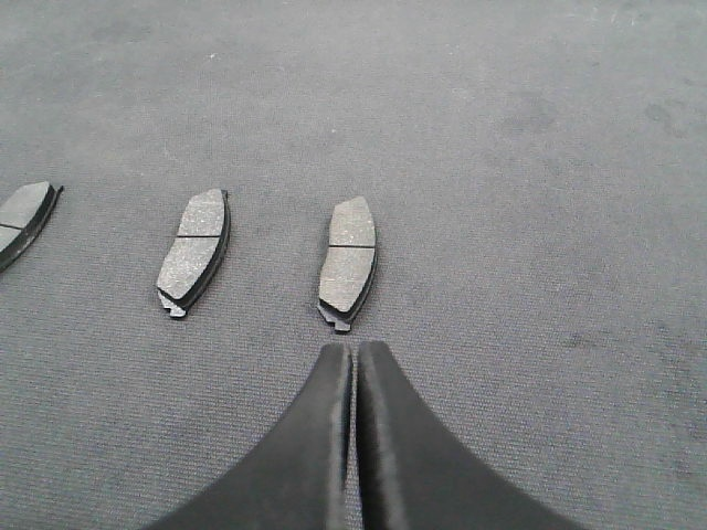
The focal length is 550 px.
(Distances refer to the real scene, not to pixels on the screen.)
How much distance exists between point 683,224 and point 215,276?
329 mm

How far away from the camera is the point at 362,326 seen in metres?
0.347

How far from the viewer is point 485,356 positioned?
1.083 ft

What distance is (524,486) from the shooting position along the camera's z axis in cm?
28.4

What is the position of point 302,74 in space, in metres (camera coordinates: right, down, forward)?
(-0.049, -0.166, 0.532)

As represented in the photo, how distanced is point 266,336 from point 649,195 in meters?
0.294

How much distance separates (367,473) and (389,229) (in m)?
0.320

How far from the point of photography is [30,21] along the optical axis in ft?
2.078

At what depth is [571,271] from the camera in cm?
36.6

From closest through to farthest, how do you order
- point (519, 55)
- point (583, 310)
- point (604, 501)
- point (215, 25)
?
point (604, 501) < point (583, 310) < point (519, 55) < point (215, 25)

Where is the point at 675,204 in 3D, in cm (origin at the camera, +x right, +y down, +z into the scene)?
(23.4, -2.9, 39.9)

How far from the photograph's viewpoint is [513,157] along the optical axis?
0.439m

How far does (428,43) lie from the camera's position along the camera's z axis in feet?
1.819

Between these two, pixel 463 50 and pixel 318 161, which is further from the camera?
pixel 463 50

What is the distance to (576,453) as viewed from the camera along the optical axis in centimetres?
29.3

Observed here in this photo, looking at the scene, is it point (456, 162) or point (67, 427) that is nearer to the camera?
point (67, 427)

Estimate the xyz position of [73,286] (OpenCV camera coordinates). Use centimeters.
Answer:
(-19.3, 2.9, 38.2)

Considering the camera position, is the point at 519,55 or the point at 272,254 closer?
the point at 272,254

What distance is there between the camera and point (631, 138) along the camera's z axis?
445mm

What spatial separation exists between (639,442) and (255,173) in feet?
1.054

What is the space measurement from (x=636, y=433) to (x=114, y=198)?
39.4cm

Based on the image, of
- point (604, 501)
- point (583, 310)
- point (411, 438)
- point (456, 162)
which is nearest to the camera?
point (411, 438)
